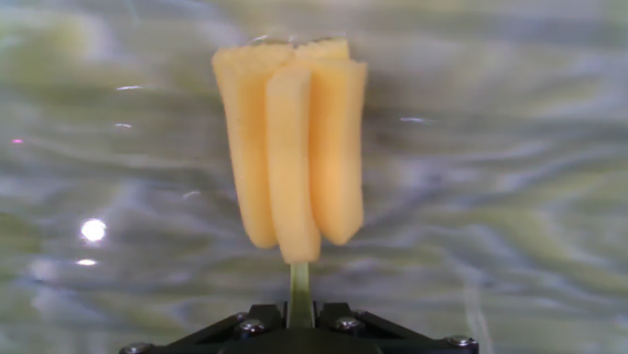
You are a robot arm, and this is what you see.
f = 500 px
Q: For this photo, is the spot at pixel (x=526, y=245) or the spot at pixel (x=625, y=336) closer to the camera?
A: The spot at pixel (x=526, y=245)
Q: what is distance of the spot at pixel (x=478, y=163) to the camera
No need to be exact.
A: 0.21 m
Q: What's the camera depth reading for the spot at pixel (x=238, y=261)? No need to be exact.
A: 0.26 m
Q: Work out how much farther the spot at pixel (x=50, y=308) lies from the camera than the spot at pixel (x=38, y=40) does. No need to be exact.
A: 0.11 m
